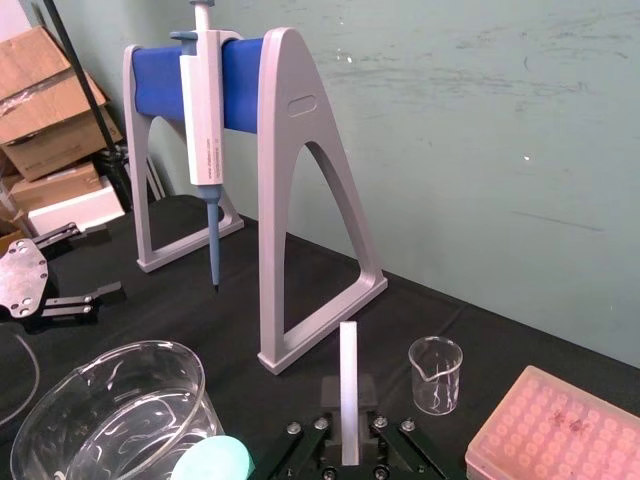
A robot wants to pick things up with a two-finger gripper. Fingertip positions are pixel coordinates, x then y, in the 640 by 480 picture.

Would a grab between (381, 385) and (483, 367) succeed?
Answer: Yes

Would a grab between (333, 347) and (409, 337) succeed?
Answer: No

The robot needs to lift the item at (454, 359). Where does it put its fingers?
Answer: [[395, 376], [474, 384]]

